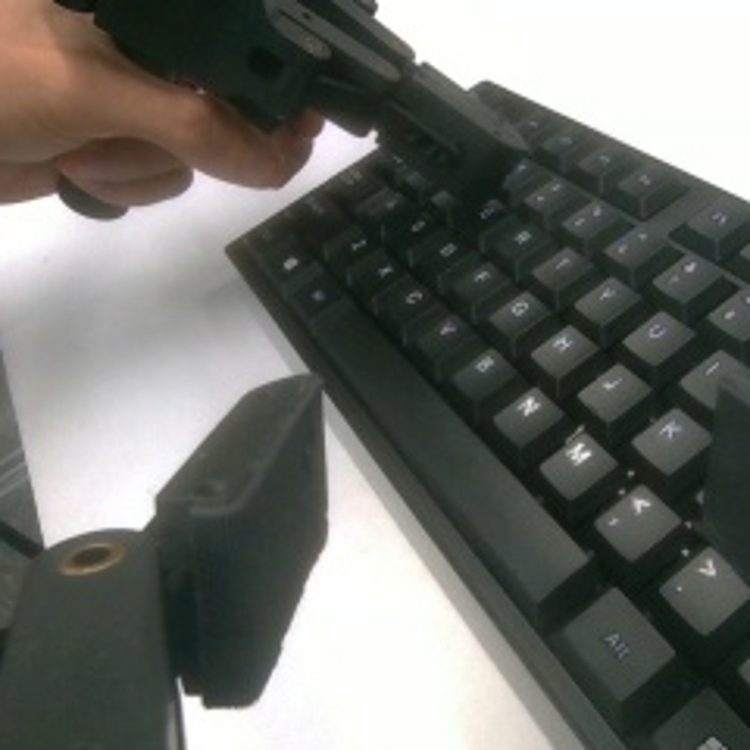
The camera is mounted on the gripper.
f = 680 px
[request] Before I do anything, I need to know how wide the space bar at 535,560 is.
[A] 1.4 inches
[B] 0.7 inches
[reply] B
